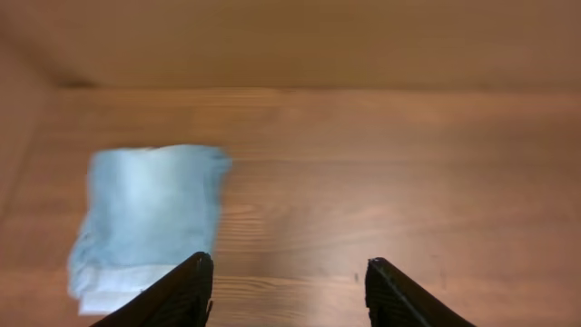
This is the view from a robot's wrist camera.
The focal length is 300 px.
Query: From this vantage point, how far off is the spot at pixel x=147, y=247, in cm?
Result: About 49.2 cm
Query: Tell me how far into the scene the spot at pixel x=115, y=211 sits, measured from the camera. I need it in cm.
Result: About 51.3 cm
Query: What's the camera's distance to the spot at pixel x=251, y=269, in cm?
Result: About 50.2 cm
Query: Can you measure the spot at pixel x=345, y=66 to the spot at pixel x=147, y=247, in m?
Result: About 0.483 m
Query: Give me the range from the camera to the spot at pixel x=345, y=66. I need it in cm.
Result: About 56.9 cm
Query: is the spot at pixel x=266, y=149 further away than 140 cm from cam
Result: No
